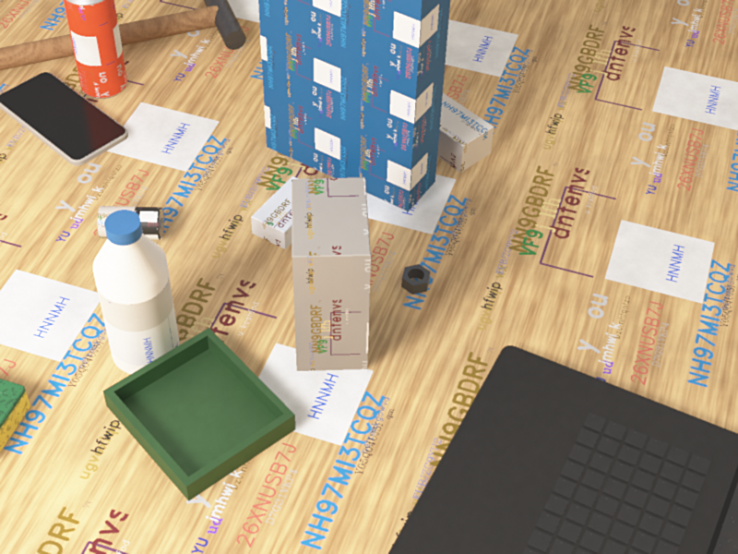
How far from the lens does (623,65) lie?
142.3 centimetres

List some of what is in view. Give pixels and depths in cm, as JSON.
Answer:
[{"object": "bottle", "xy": [135, 294], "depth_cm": 101.2}, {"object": "box", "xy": [330, 273], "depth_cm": 100.4}]

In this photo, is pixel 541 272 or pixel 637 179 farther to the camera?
pixel 637 179

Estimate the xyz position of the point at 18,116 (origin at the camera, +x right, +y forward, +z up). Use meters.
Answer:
(-0.389, 1.323, 0.178)

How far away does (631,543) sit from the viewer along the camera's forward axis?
97.3cm

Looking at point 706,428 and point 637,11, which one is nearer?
point 706,428

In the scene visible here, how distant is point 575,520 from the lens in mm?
985

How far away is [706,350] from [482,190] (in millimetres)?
293

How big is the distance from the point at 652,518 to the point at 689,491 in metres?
0.04

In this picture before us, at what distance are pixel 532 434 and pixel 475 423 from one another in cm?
5.1

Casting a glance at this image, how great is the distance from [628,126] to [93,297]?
622 millimetres

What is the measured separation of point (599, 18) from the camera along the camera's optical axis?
4.872 feet

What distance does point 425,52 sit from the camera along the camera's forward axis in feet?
3.63

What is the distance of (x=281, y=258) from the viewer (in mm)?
1196

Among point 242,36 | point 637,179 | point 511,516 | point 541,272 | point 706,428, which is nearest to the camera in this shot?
point 511,516

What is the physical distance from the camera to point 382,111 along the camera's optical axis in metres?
1.17

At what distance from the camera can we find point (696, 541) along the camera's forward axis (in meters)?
0.97

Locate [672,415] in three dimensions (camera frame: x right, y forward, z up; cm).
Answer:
(27.0, 106.0, -12.4)
